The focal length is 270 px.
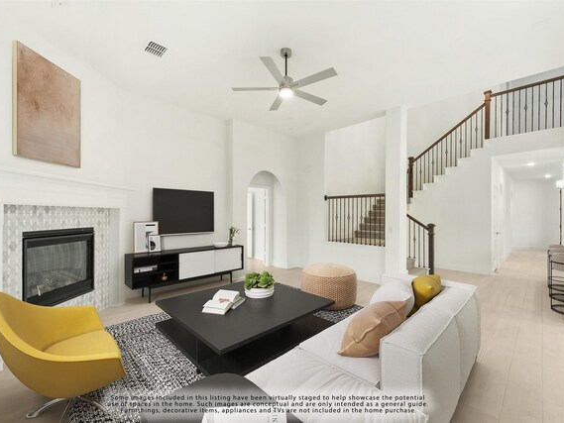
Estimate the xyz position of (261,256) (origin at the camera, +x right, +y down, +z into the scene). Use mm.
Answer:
(-553, 1204, 7269)

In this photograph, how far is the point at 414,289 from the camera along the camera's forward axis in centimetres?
213

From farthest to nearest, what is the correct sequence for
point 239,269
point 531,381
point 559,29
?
1. point 239,269
2. point 559,29
3. point 531,381

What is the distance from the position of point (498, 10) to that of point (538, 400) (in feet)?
10.3

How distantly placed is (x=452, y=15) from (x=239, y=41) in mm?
2044

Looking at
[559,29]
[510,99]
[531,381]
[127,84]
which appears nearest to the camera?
[531,381]

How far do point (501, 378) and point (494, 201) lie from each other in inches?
195

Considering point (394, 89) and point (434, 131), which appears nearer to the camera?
point (394, 89)

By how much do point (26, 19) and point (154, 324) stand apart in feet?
10.9

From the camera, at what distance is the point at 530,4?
7.39ft

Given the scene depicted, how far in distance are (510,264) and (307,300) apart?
676 cm

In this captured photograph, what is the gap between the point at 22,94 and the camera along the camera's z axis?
8.69ft

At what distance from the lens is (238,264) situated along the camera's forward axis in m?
5.01

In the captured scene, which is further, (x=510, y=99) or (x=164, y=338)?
(x=510, y=99)

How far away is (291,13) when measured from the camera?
242 centimetres

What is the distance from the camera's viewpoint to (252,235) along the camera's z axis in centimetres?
749

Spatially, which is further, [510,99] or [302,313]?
[510,99]

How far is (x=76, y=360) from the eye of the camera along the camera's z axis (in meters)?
1.59

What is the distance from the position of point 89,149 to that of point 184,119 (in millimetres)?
1696

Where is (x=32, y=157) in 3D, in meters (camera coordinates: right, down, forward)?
(-2.48, -0.54, 2.75)

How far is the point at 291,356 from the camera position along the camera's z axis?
1.69 meters

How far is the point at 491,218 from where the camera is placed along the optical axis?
5600mm

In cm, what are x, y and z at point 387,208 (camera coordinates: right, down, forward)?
(187, -5, 472)
